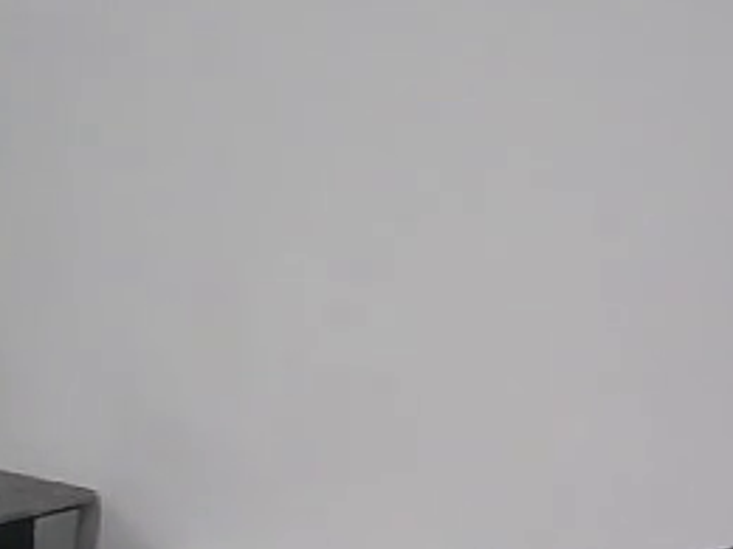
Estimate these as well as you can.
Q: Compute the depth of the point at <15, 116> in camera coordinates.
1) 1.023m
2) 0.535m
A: 1)
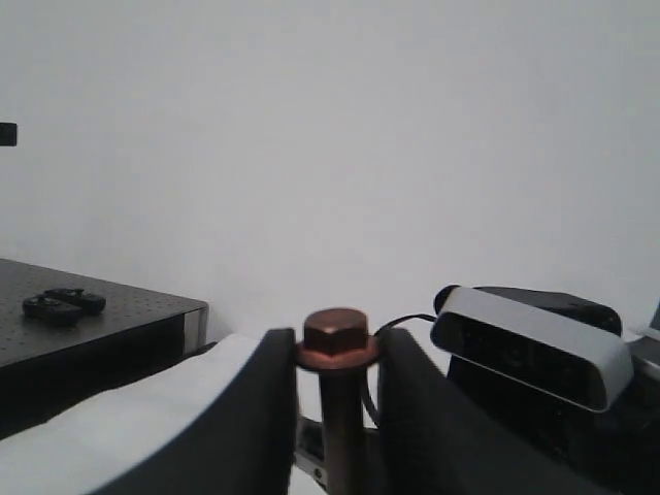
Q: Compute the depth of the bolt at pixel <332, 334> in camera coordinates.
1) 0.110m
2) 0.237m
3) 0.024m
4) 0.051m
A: 1)
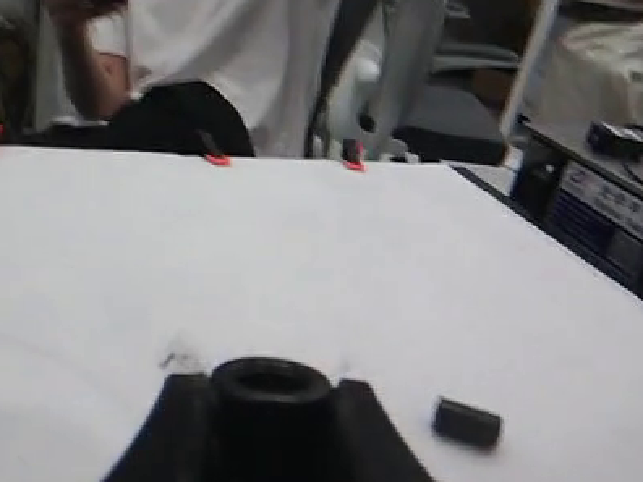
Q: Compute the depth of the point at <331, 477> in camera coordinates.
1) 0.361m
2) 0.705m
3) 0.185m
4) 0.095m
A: 4)
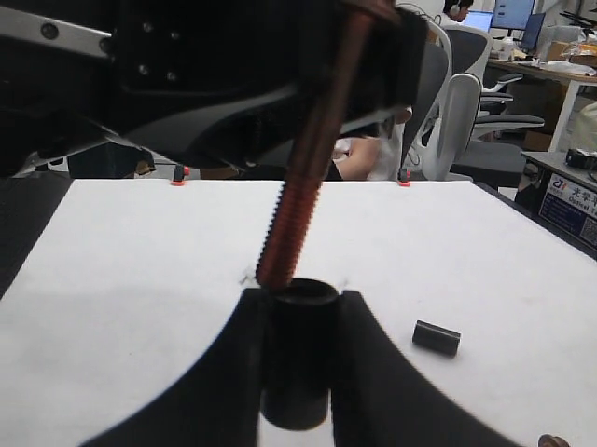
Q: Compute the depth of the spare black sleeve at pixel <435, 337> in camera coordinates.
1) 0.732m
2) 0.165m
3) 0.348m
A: 3)
